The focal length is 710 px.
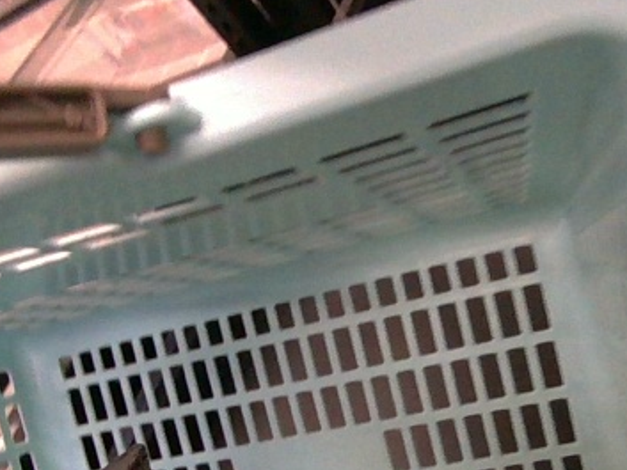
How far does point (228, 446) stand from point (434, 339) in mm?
124

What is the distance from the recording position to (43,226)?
18.9cm

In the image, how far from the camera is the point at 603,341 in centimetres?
29.8

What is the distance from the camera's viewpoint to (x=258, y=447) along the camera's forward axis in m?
0.363

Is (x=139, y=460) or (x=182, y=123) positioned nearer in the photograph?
(x=139, y=460)

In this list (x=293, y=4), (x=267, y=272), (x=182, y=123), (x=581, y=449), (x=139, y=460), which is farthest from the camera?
(x=293, y=4)

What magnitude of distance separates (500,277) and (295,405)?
0.396 ft

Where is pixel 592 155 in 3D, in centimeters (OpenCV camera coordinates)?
(8.7, -2.5, 21.8)

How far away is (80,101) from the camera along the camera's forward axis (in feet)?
0.464

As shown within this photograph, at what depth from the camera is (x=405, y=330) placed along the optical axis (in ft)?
1.110

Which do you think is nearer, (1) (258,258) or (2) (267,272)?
(1) (258,258)

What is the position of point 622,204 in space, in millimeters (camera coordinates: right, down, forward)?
(92, -9, 205)

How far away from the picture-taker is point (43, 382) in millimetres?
403

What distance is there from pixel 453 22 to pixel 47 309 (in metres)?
0.261

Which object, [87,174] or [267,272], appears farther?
[267,272]

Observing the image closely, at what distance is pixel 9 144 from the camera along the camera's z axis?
129 millimetres

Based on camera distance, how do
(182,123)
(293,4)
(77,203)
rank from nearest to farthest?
(182,123), (77,203), (293,4)

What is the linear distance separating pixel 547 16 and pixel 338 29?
0.041m

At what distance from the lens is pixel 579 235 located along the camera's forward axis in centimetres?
29.5

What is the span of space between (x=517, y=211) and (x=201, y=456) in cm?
20.7

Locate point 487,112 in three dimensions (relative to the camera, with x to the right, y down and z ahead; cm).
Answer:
(4.1, -2.9, 16.6)

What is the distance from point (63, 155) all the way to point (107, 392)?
0.279 metres

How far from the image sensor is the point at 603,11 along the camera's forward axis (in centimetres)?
13.2
